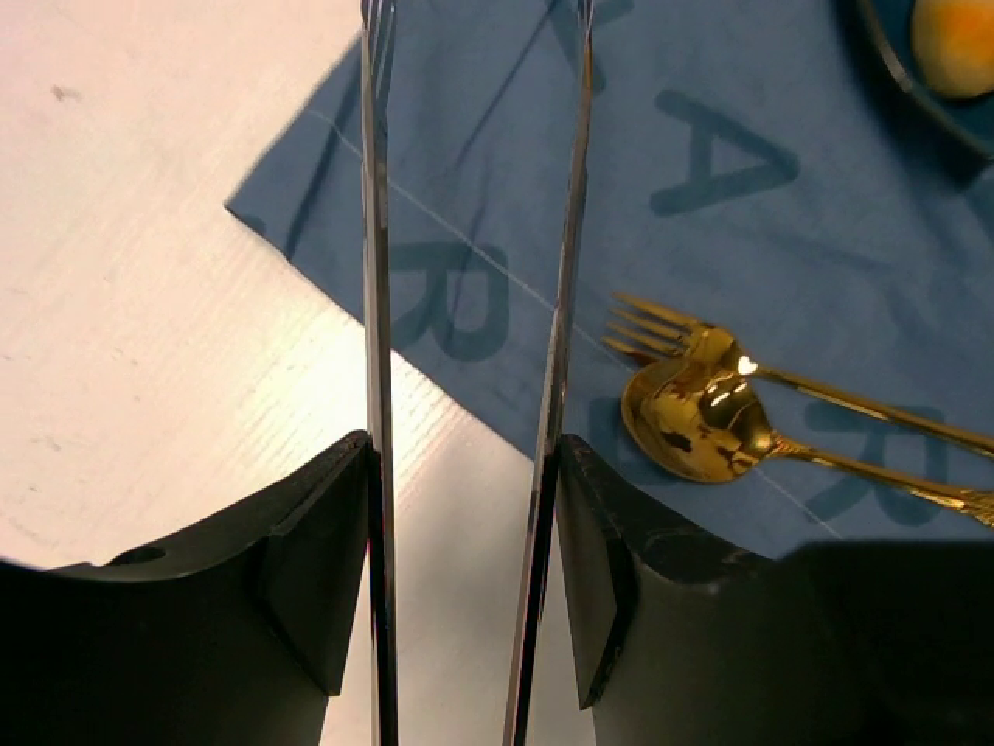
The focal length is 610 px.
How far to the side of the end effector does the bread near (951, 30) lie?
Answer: right 16.9 centimeters
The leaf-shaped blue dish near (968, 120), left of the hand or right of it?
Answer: right
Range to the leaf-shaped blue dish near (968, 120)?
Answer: 21.8 centimeters
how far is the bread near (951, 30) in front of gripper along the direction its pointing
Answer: 15.1 centimeters
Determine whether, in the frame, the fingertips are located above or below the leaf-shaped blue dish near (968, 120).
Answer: below
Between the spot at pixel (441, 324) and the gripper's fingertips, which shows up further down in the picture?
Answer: the gripper's fingertips
